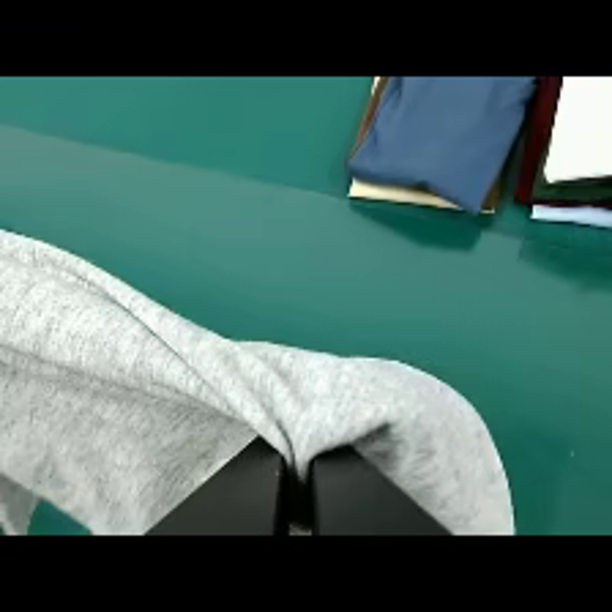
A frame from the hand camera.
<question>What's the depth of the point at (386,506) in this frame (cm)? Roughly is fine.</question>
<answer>~12 cm.</answer>
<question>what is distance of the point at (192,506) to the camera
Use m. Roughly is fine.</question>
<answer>~0.12 m.</answer>
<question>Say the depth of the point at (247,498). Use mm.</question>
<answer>~121 mm.</answer>
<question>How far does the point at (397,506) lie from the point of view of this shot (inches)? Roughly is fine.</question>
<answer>~5 in.</answer>
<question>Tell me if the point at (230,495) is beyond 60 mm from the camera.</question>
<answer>Yes.</answer>
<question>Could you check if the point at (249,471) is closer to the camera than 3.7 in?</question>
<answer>No.</answer>
